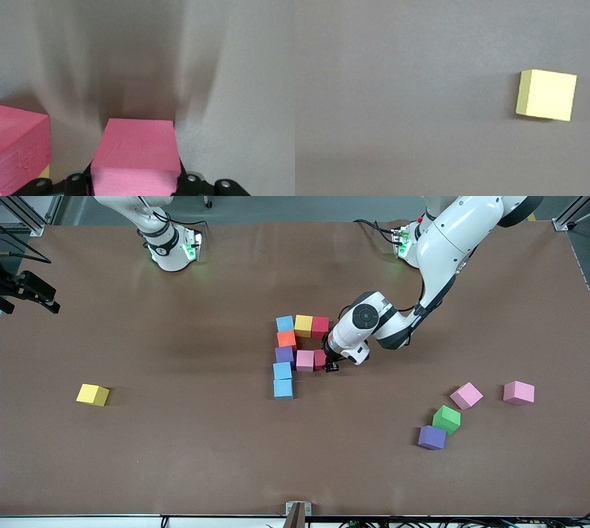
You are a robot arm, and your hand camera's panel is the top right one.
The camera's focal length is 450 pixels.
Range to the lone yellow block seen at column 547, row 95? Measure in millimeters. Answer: Around 592 mm
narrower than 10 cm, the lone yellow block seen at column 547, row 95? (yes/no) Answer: Yes
